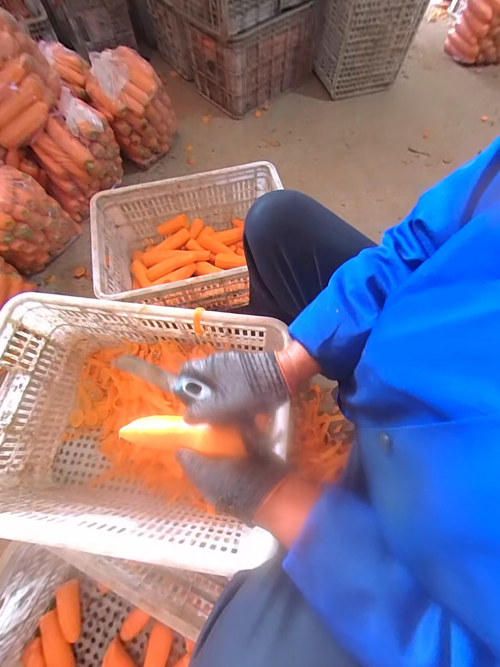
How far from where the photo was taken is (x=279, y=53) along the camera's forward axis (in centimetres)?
126.7

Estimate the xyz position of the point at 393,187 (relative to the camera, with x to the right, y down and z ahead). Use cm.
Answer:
(56.9, -57.7, 109.2)

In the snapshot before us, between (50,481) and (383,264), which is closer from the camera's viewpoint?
(383,264)

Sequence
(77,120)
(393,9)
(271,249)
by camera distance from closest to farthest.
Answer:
(271,249) < (77,120) < (393,9)

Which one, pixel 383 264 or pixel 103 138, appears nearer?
pixel 383 264

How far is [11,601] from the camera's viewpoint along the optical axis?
504 millimetres

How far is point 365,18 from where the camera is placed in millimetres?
1163

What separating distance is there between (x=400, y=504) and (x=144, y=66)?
4.811 feet

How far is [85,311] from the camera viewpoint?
0.606 metres

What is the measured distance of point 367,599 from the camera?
22.9 centimetres

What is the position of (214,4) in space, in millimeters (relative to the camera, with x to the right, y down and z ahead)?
(-146, -1348, 1130)

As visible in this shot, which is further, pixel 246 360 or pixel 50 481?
pixel 50 481

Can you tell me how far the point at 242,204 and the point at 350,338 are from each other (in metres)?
0.771

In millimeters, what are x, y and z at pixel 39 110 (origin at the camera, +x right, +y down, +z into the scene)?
(-676, -718, 886)

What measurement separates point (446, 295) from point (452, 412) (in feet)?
0.269

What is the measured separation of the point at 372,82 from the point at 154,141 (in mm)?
1099

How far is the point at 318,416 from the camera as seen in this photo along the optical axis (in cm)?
77.2

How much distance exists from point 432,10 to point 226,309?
239.8cm

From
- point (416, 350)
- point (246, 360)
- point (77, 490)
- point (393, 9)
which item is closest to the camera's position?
point (416, 350)

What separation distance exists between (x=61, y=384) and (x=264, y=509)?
712 millimetres

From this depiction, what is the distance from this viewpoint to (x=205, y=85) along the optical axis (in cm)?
142.8

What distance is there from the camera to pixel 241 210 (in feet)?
3.111

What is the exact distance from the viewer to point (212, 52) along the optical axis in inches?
48.71
